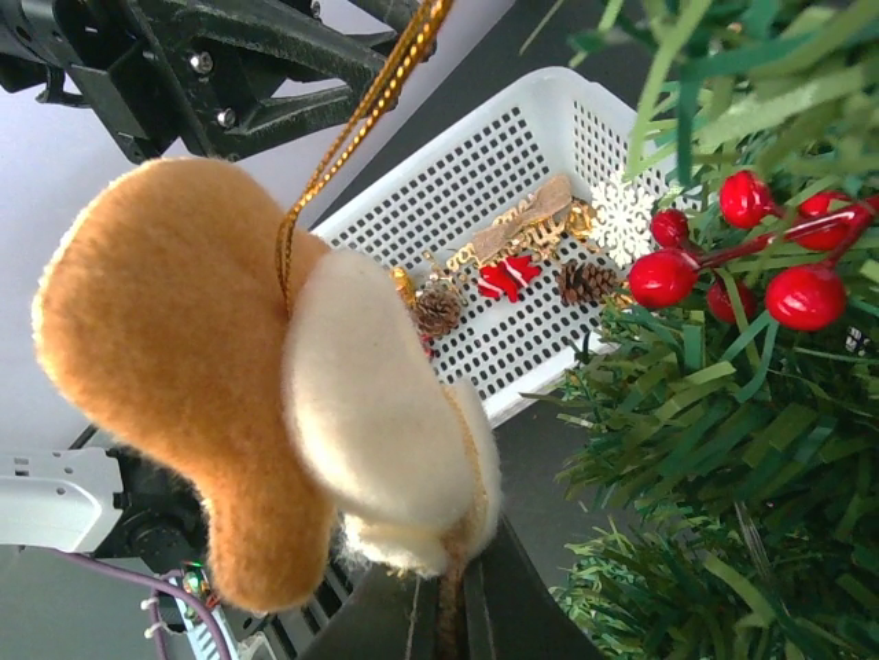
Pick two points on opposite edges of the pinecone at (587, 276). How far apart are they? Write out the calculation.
Actual size: about 3.2 cm
Edge pixels: (587, 263), (587, 301)
Size in the image = 301 - 263 = 38 px
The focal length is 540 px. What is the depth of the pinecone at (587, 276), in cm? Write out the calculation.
Depth = focal length * actual size / size in the image = 540 * 3.2 / 38 = 45.5 cm
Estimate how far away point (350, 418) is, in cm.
7.1
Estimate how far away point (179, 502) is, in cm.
44.1
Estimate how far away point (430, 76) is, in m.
0.718
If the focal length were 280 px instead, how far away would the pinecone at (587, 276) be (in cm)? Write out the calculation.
Depth = focal length * actual size / size in the image = 280 * 3.2 / 38 = 23.6 cm
